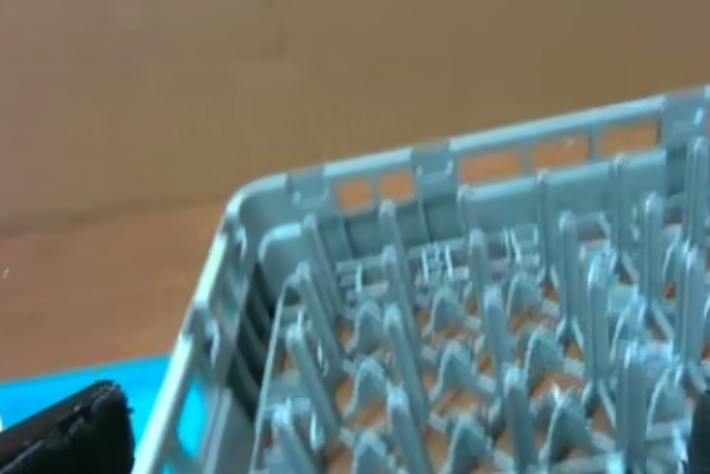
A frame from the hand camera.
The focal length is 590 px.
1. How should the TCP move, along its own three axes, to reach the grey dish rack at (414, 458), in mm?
right by 2, down by 155, forward by 129
